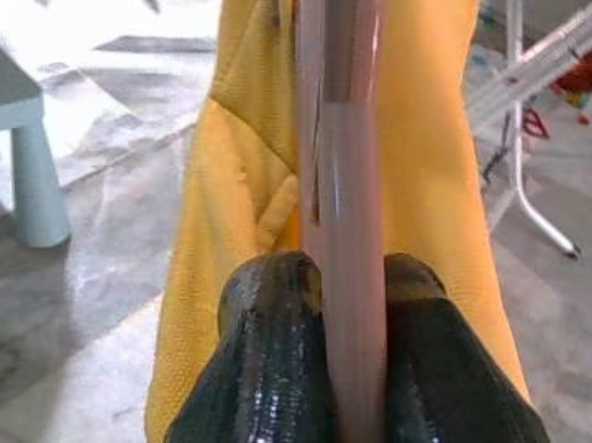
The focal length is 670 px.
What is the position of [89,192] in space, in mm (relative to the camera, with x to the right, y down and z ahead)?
(-381, -51, 1256)

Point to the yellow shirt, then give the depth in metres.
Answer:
(236, 107), 0.136 metres

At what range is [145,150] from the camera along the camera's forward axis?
138.5 cm

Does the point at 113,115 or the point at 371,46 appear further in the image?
the point at 113,115

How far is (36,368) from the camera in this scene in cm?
96.8

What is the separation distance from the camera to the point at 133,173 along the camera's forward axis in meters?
1.322

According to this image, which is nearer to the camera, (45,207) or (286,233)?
(286,233)

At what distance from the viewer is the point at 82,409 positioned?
937 millimetres

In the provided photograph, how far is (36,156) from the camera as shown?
1.039m

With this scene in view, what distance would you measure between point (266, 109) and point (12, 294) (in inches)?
40.43

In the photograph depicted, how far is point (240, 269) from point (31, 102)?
988mm

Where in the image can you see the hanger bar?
(340, 125)

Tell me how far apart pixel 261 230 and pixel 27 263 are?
107.7cm

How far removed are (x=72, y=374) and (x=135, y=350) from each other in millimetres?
97

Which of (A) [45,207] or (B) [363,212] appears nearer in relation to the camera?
(B) [363,212]

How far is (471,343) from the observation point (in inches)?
2.58

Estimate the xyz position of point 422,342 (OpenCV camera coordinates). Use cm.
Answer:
(1.2, 1.2, 6.4)

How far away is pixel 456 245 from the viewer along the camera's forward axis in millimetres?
120

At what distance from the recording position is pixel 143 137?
1417 mm
